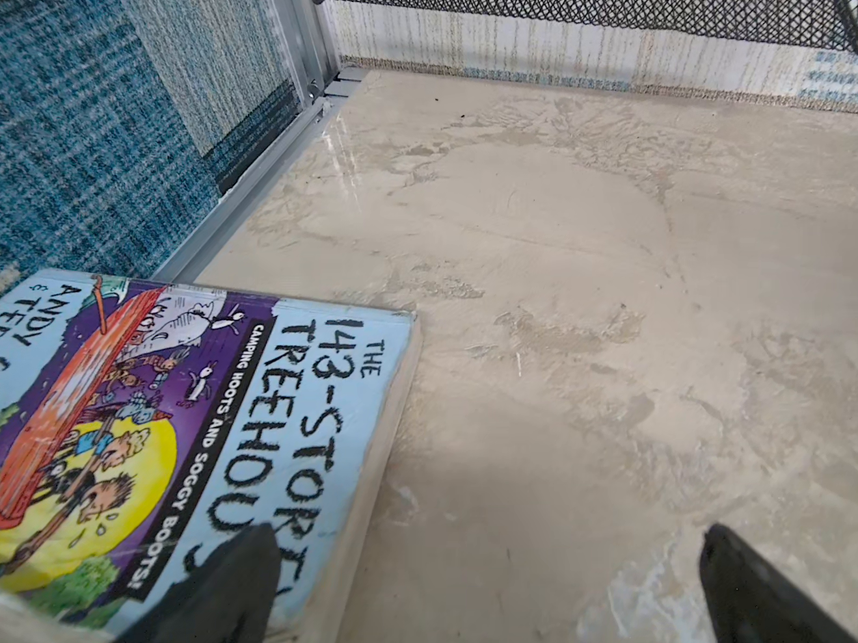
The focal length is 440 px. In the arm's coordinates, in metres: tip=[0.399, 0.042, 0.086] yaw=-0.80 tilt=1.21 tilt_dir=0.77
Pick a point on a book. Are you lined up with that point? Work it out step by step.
Book: pixel (120, 428)
Going straight down, the gripper lands at: (483, 614)
Offset right in the picture ≈ -0.132 m
Offset up in the picture ≈ 0.051 m
Picture right, in the arm's axes = (cos(yaw), sin(yaw)) = (cos(-0.80), sin(-0.80)) = (0.697, -0.717)
Picture up, in the arm's axes = (-sin(yaw), cos(yaw)) = (0.717, 0.697)
Move = offset right × picture right + offset up × picture up = -0.132 × (0.697, -0.717) + 0.051 × (0.717, 0.697) = (-0.055, 0.130) m
Goal = tip + move = (0.399, 0.042) + (-0.055, 0.130) = (0.344, 0.172) m
Length of the move = √((-0.055)² + 0.130²) = 0.141 m
Lined up (within 0.02 m)? 0.141 ≥ 0.02, so no
